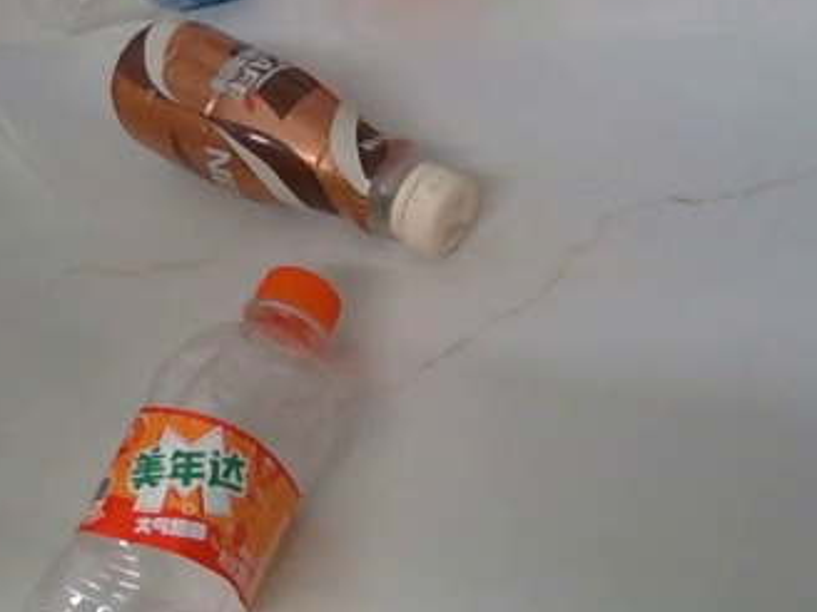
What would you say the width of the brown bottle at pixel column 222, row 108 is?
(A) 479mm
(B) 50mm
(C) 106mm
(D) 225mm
B
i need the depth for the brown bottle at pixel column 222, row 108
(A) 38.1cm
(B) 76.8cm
A
